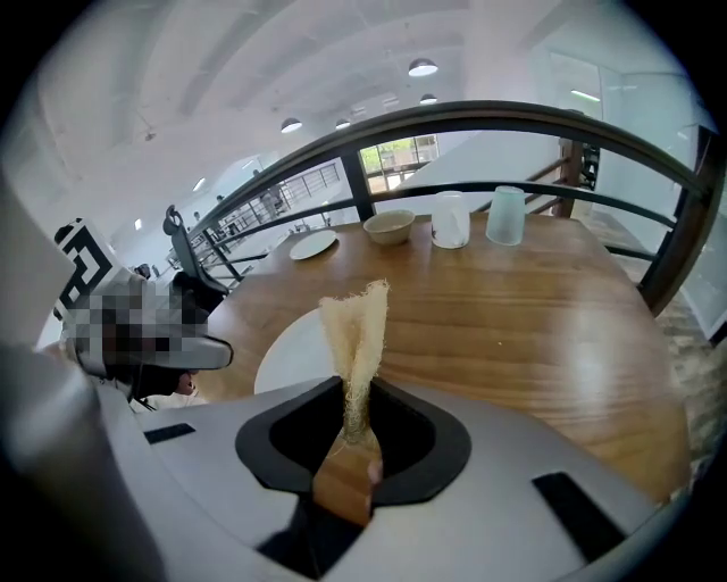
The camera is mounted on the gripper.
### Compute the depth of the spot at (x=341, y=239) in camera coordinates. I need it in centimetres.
48.2 centimetres.

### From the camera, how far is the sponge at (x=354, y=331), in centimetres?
10.8 centimetres.

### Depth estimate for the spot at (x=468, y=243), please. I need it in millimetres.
311 millimetres.

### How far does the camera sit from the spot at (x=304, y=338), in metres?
0.250 metres.

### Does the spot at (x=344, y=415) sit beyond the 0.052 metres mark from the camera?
Yes.

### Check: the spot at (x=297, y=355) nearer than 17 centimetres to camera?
No.

